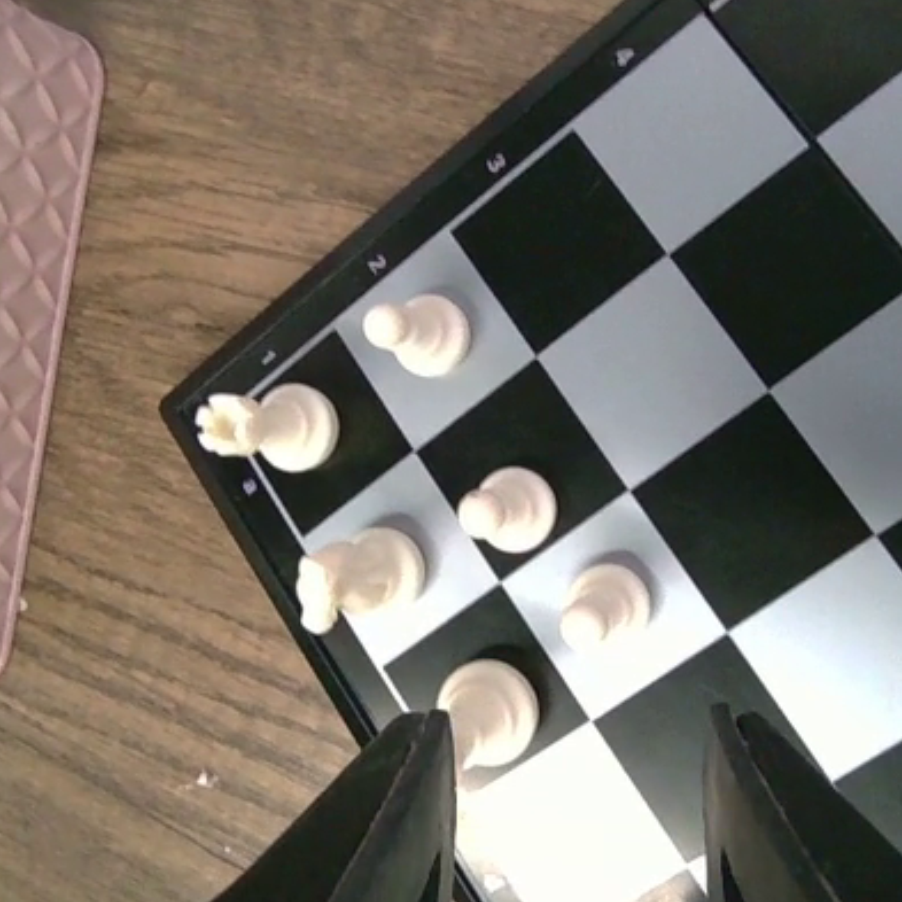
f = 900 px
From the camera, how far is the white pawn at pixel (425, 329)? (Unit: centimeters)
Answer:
Approximately 16.8 cm.
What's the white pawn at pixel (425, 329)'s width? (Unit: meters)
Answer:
roughly 0.015 m
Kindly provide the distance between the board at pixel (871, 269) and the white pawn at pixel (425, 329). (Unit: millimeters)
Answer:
That's roughly 81 mm.
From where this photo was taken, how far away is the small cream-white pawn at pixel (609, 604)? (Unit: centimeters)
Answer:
I'd say 15.7 cm.
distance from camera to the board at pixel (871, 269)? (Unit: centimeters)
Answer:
It's roughly 15.7 cm from the lens.
